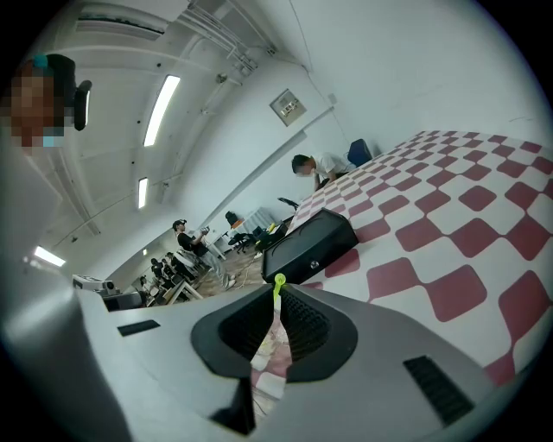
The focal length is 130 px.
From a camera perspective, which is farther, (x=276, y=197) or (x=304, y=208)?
(x=276, y=197)

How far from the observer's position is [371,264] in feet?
0.71

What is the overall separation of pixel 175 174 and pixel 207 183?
3.744 feet

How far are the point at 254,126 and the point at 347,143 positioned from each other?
175.9 centimetres

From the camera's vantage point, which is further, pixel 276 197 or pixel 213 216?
pixel 213 216

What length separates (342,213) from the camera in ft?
1.45

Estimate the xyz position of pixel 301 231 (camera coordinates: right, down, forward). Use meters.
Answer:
(0.074, 0.037, 0.388)

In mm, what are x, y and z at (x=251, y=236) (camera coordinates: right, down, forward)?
(-633, 434, 3197)

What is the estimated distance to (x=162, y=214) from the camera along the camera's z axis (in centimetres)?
384.3

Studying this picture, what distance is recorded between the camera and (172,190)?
381.1 centimetres

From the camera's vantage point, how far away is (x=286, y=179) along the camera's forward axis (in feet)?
8.79

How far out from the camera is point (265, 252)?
418 millimetres

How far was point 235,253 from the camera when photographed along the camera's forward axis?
3.89 metres

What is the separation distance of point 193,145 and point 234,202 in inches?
73.53

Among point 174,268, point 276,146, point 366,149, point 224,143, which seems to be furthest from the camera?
point 174,268

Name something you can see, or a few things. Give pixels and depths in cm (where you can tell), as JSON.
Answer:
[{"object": "yellow-green stick", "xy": [280, 279]}, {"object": "black box", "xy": [310, 244], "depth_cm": 29.4}]

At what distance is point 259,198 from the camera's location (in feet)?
10.28

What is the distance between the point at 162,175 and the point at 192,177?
0.89m
